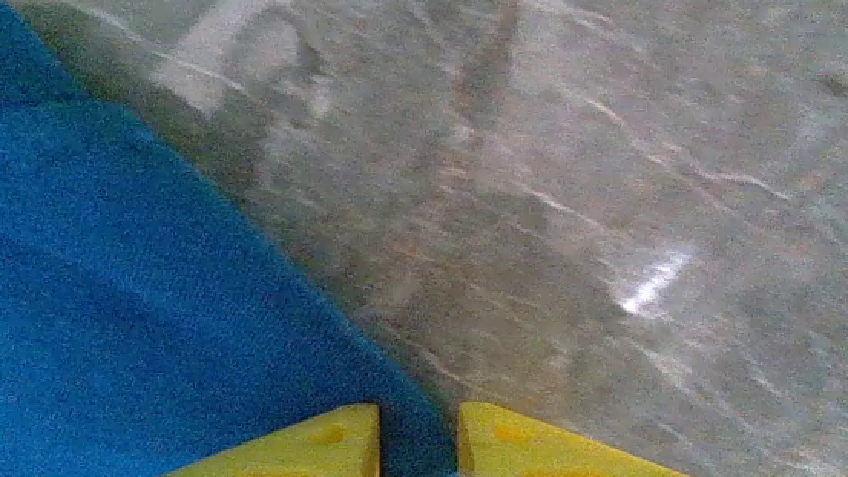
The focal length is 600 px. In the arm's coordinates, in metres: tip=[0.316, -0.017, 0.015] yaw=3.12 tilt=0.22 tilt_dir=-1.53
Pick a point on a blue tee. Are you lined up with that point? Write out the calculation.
Blue tee: pixel (77, 350)
Where the gripper would land: (421, 430)
Offset right in the image ≈ -0.051 m
Offset up in the image ≈ 0.015 m
Image right, in the arm's axes = (cos(yaw), sin(yaw)) = (cos(3.12), sin(3.12)) = (-1.000, 0.022)
Image up, in the arm's axes = (-sin(yaw), cos(yaw)) = (-0.022, -1.000)
Move = offset right × image right + offset up × image up = -0.051 × (-1.000, 0.022) + 0.015 × (-0.022, -1.000) = (0.051, -0.016) m
Goal = tip + move = (0.316, -0.017) + (0.051, -0.016) = (0.367, -0.033) m
Length of the move = √(0.051² + (-0.016)²) = 0.053 m
Lined up (within 0.02 m)? 0.053 ≥ 0.02, so no
